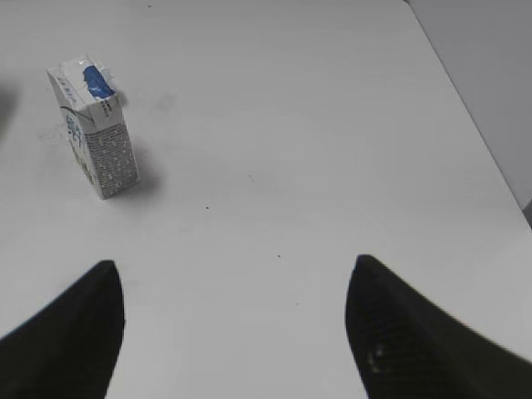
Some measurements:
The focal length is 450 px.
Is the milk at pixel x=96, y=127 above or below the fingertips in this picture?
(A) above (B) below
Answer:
A
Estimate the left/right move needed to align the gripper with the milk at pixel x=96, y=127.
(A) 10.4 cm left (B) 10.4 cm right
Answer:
A
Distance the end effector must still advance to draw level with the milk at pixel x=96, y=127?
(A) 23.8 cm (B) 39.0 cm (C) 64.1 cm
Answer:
A
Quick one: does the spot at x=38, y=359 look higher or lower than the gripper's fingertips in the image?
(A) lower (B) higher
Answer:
A
